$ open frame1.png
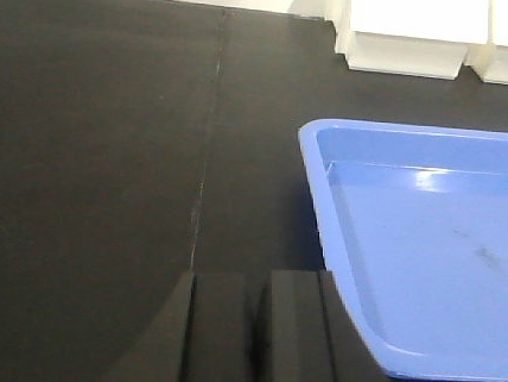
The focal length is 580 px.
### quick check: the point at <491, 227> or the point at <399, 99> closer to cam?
The point at <491, 227>.

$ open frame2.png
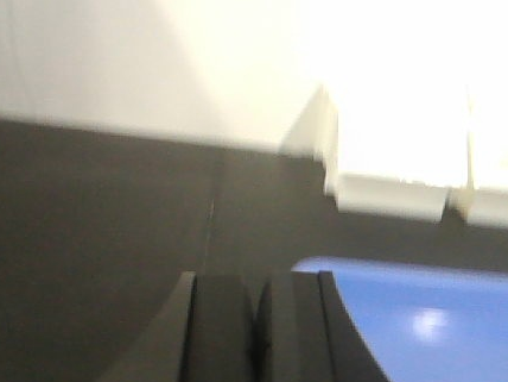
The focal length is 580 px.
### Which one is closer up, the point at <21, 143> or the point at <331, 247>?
The point at <331, 247>.

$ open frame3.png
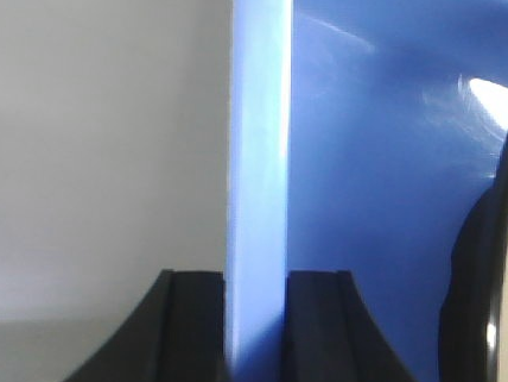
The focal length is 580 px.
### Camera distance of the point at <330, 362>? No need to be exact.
9 cm.

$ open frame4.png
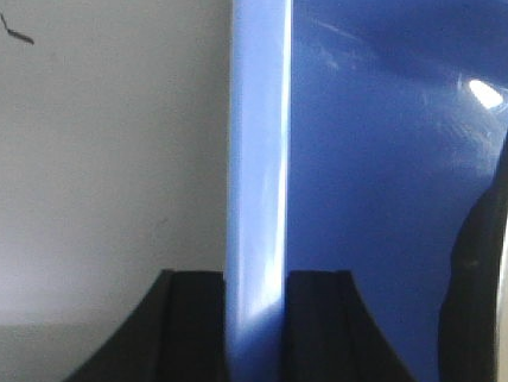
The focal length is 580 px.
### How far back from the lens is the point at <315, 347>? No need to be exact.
9 cm.

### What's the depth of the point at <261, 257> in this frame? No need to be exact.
10 cm.

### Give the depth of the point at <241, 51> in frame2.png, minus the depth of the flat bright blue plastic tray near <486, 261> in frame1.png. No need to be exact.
46 cm.

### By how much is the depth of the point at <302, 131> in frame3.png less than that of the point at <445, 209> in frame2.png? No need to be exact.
54 cm.

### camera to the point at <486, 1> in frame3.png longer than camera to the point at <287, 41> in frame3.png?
Yes.

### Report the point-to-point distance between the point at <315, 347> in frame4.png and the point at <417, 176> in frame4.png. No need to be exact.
16 cm.

